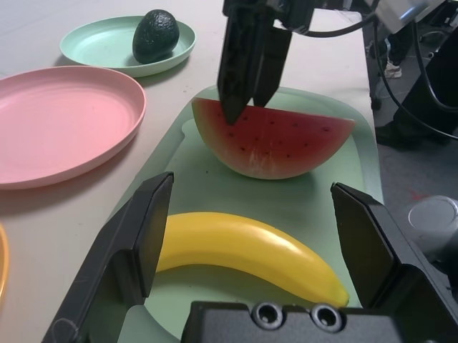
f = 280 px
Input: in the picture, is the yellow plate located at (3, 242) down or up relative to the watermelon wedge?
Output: Down
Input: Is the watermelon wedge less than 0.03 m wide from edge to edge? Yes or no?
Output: No
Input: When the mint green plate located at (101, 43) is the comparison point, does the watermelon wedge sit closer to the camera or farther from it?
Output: Closer
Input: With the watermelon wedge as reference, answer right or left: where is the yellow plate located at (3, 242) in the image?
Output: Left
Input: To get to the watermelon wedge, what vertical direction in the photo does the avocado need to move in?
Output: Down
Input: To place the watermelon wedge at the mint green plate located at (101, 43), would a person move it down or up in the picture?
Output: Up
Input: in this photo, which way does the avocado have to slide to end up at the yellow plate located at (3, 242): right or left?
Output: Left
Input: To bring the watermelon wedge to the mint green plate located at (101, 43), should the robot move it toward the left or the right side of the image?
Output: Left
